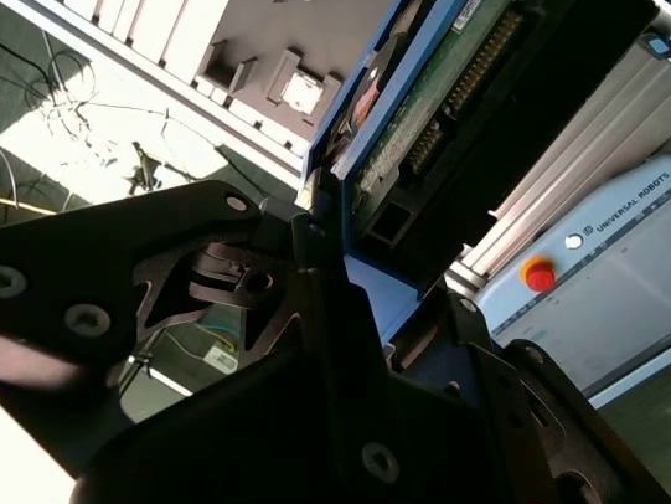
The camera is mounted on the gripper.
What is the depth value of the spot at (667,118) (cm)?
48.4 centimeters
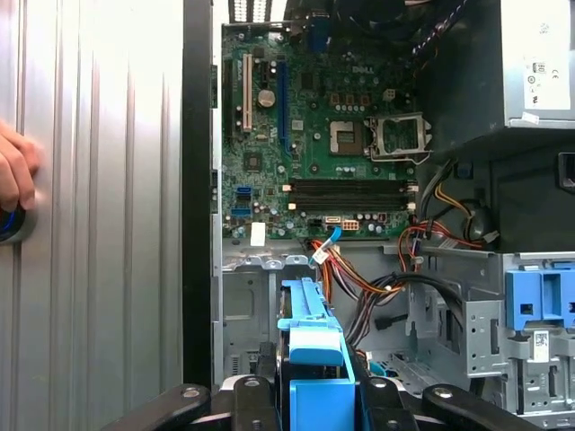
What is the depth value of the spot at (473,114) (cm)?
33.3 centimeters
